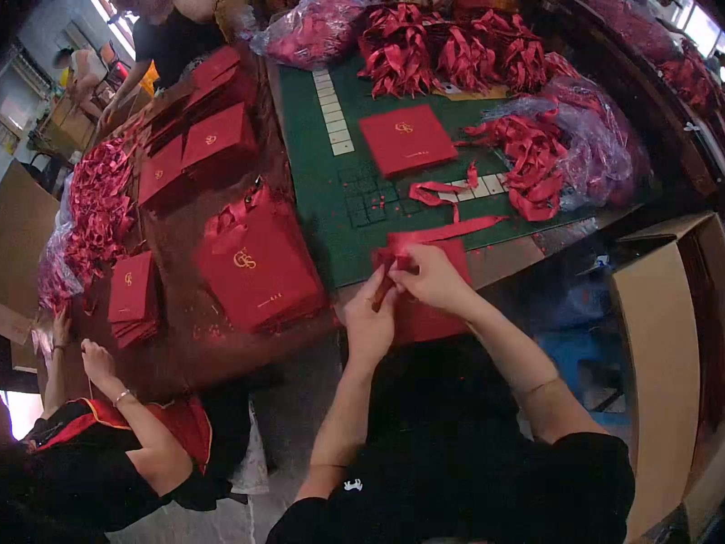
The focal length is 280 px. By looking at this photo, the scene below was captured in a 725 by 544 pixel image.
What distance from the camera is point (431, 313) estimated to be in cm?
36.3

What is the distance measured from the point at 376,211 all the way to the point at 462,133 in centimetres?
23.4

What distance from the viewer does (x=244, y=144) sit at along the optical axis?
505 millimetres

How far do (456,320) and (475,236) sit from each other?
0.458 ft

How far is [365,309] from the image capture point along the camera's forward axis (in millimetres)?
341

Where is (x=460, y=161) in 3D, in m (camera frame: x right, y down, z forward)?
(0.172, -0.195, 0.441)

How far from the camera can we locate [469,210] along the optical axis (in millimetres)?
422

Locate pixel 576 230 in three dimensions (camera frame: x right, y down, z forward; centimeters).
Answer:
(38.9, -7.6, 39.4)

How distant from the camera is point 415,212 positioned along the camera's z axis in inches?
17.05

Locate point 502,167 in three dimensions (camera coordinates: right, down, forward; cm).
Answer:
(25.3, -19.0, 43.5)

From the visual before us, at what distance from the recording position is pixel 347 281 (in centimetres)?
42.4

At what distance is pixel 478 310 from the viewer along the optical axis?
0.31 metres

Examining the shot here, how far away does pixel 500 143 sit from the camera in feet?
1.45

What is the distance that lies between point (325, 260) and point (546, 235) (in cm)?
37.6

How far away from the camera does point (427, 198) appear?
1.409 ft

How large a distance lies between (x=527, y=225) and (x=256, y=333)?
0.49 meters
